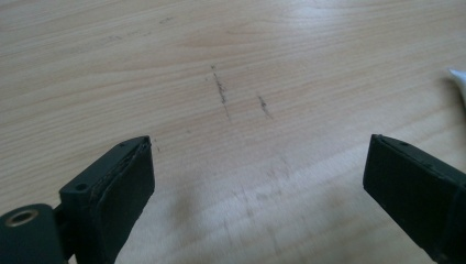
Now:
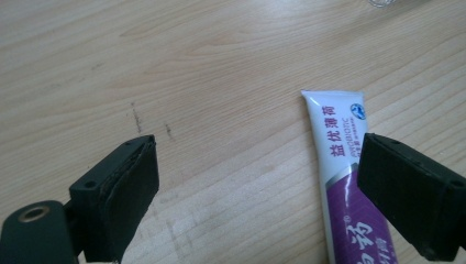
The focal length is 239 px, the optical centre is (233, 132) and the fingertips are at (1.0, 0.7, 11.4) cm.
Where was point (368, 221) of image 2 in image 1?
out of view
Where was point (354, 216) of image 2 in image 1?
out of view
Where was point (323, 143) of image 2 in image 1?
out of view
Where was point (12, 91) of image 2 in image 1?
[63, 41]
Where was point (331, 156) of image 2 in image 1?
out of view
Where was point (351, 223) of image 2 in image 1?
out of view
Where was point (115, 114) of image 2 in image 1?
[191, 78]
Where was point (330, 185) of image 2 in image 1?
out of view
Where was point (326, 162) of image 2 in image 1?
out of view
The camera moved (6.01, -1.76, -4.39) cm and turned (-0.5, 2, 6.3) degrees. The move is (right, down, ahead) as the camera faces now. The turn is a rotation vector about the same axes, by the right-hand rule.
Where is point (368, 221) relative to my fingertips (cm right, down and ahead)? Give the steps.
In image 1: out of view, so can't triangulate
Depth ≈ 12.7 cm
Right of the camera = (x - centre x) × depth / focal length = (368 - 233) × 12.7 / 239 = 7.2 cm
Down from the camera = (y - centre y) × depth / focal length = (221 - 132) × 12.7 / 239 = 4.7 cm
Offset = (right, down, depth) - fingertips = (7.2, 4.7, 12.7) - (1.0, 0.7, 11.4) = (6.2, 4.0, 1.3) cm
Between the fingers? no
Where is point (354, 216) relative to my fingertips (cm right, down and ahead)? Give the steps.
In image 1: out of view, so can't triangulate
Depth ≈ 12.9 cm
Right of the camera = (x - centre x) × depth / focal length = (354 - 233) × 12.9 / 239 = 6.5 cm
Down from the camera = (y - centre y) × depth / focal length = (216 - 132) × 12.9 / 239 = 4.5 cm
Offset = (right, down, depth) - fingertips = (6.5, 4.5, 12.9) - (1.0, 0.7, 11.4) = (5.5, 3.8, 1.5) cm
Between the fingers? no
